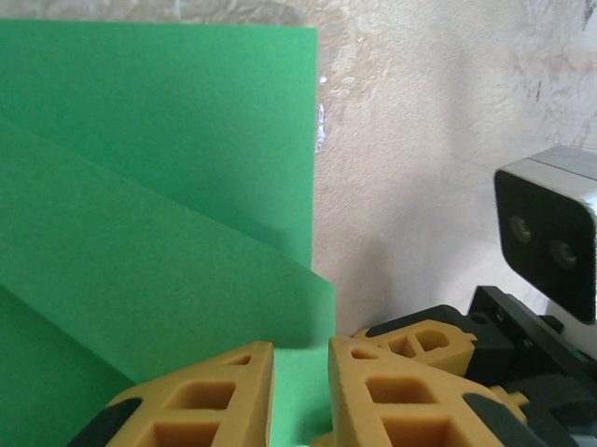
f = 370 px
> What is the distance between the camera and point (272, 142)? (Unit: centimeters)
Depth: 9 centimeters.
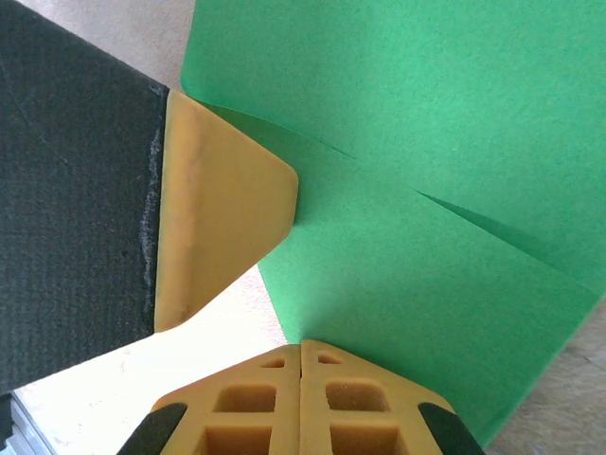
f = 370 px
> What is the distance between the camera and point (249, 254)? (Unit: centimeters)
Depth: 7 centimeters.
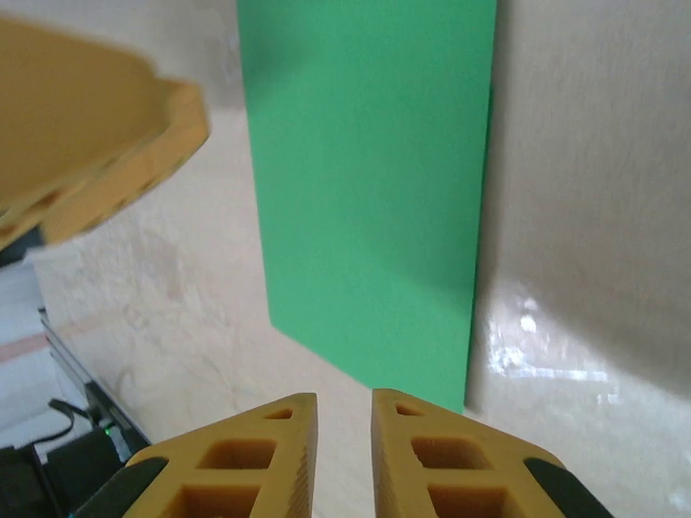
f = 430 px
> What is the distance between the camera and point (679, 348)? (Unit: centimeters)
Depth: 9 centimeters.
